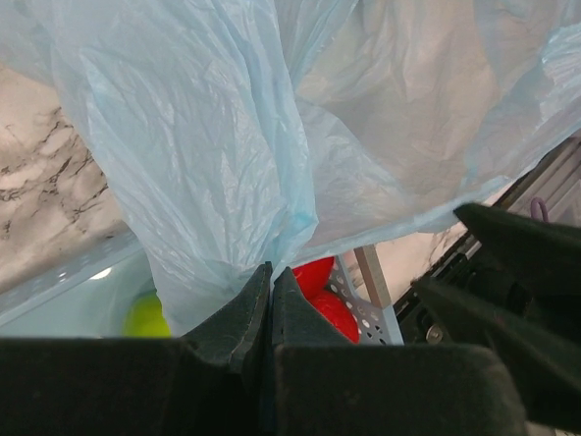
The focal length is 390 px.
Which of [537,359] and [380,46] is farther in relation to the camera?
[380,46]

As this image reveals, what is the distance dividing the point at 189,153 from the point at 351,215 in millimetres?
97

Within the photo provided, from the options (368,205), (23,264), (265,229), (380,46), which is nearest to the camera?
(265,229)

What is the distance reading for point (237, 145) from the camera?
0.529 ft

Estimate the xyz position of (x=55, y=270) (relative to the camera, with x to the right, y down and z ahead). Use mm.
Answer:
(-161, 36, 261)

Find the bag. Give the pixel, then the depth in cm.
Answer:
[221,134], 16.2 cm

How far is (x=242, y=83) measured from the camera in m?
0.166

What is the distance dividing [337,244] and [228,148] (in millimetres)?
72

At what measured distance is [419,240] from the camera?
0.447 meters

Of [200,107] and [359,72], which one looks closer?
[200,107]

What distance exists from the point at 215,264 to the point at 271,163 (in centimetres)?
4.8

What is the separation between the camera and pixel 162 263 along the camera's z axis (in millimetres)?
156

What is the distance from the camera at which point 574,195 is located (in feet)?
2.029

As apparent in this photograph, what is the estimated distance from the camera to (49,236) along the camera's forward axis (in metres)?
0.257

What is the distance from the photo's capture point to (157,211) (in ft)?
0.511

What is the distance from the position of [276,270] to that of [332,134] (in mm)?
117

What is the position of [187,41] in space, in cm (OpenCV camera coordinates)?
(-4.4, -7.5, 16.5)

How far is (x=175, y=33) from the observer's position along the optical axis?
6.52 inches
